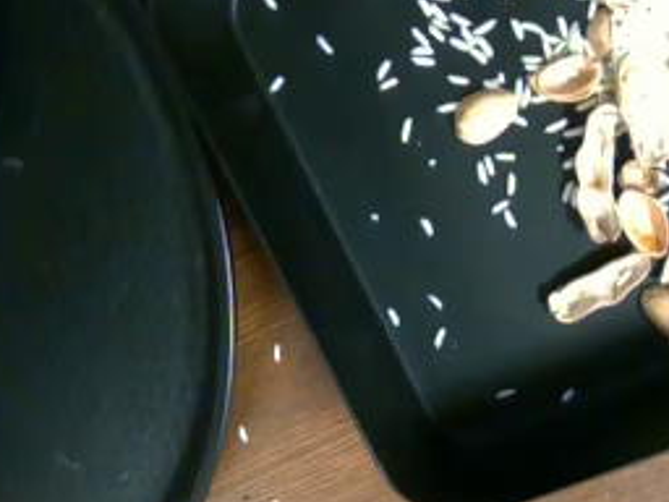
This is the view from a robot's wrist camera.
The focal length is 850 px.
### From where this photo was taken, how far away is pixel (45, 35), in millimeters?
The distance between the lens and pixel (45, 35) is 285 mm.

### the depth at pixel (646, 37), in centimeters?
In camera coordinates, pixel (646, 37) has a depth of 24.5 cm.

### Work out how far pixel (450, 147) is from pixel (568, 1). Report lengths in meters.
Between pixel (450, 147) and pixel (568, 1), the distance is 0.054 m.

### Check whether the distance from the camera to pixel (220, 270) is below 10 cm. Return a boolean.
False

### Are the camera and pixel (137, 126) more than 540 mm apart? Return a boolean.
False

